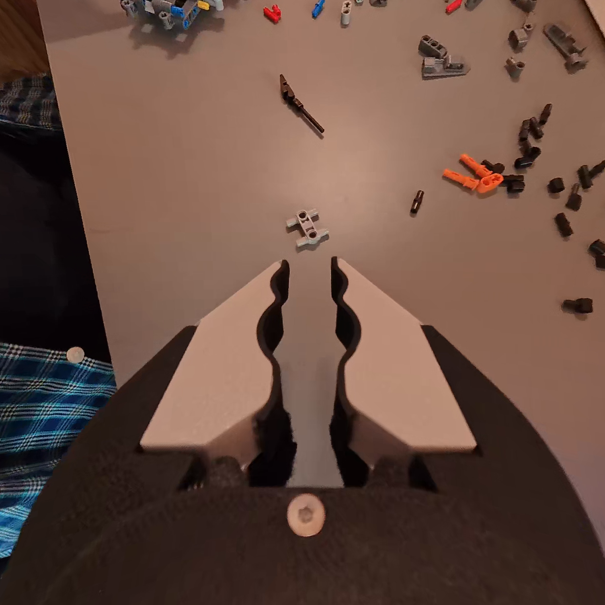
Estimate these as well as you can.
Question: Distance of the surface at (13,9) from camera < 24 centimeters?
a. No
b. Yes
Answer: a. No

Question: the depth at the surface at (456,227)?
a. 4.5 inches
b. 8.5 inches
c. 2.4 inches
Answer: b. 8.5 inches

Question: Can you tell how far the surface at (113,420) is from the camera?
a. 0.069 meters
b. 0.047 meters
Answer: a. 0.069 meters

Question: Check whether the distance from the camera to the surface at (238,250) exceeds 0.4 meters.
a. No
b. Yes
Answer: a. No

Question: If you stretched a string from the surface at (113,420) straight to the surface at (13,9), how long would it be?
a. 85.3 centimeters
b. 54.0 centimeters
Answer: a. 85.3 centimeters

